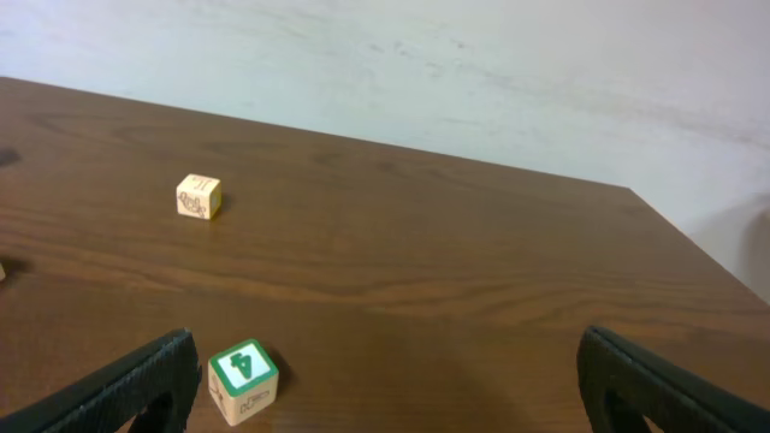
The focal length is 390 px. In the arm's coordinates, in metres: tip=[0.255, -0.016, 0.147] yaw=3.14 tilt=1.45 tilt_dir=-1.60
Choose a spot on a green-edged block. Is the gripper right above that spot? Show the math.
Green-edged block: pixel (244, 367)
Where the gripper would land: below the image
Offset right in the image ≈ -0.055 m
Offset up in the image ≈ 0.081 m
Image right, in the arm's axes = (cos(yaw), sin(yaw)) = (cos(3.14), sin(3.14)) = (-1.000, 0.002)
Image up, in the arm's axes = (-sin(yaw), cos(yaw)) = (-0.002, -1.000)
Move = offset right * image right + offset up * image up = -0.055 * (-1.000, 0.002) + 0.081 * (-0.002, -1.000) = (0.055, -0.081) m
Goal = tip + move = (0.255, -0.016) + (0.055, -0.081) = (0.310, -0.097) m
Distance to move = sqrt(0.055^2 + (-0.081)^2) = 0.098 m
Lined up (within 0.02 m)? 0.098 >= 0.02, so no
